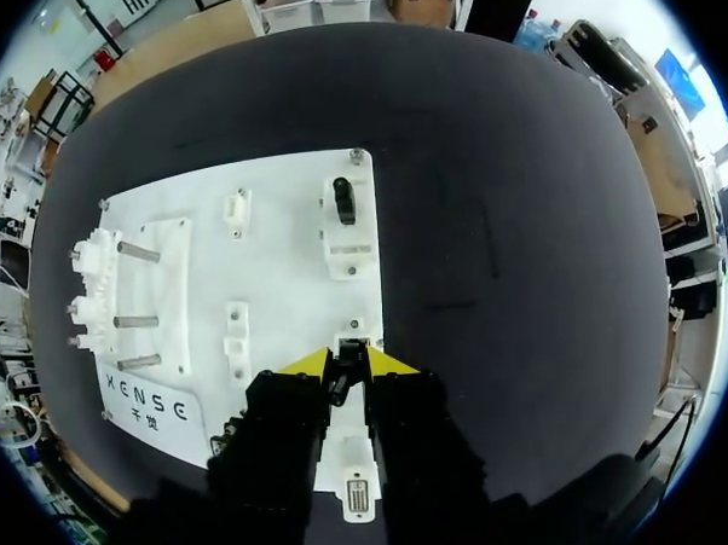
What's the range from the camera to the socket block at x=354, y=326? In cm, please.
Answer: around 15.2cm
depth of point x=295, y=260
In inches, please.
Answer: around 6.2in
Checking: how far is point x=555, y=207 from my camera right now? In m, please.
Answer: around 0.175m
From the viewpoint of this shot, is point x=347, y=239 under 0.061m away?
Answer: nope
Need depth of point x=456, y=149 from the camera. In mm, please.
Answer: around 179mm
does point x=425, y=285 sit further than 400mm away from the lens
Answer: nope
